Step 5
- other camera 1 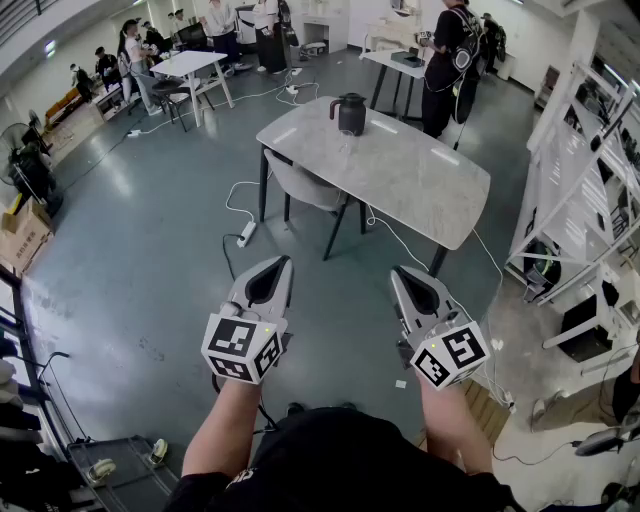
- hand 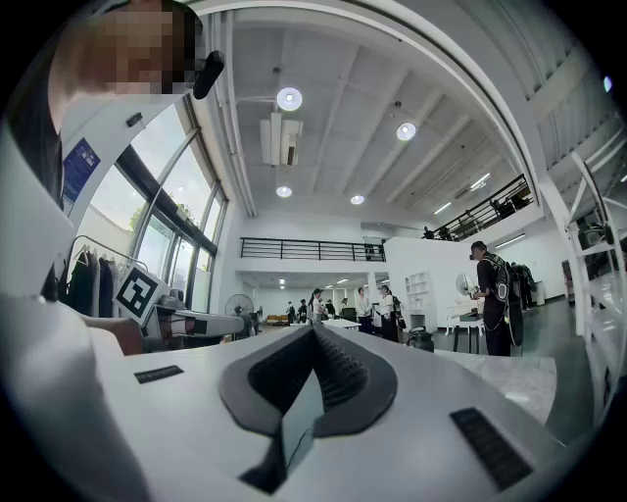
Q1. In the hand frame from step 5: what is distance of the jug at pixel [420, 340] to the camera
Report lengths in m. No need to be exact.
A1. 0.7

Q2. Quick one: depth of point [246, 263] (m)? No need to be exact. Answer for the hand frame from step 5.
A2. 4.8

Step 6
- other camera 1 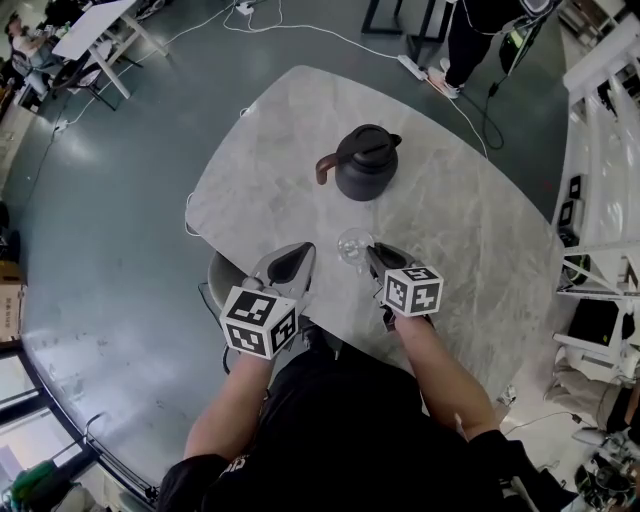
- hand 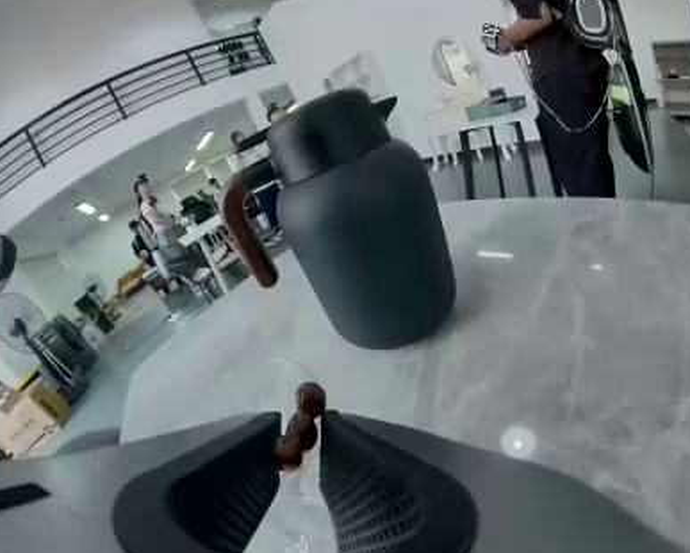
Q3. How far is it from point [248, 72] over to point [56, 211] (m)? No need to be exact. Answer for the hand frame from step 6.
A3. 4.2

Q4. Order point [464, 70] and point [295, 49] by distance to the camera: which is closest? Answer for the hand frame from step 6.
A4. point [464, 70]

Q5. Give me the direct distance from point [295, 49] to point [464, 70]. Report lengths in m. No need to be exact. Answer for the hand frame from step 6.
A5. 2.9

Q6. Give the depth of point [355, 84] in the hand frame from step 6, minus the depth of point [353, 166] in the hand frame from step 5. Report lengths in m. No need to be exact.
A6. -1.5

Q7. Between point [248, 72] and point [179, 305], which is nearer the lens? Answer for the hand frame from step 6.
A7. point [179, 305]

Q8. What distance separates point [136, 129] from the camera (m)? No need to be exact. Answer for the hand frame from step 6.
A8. 3.0

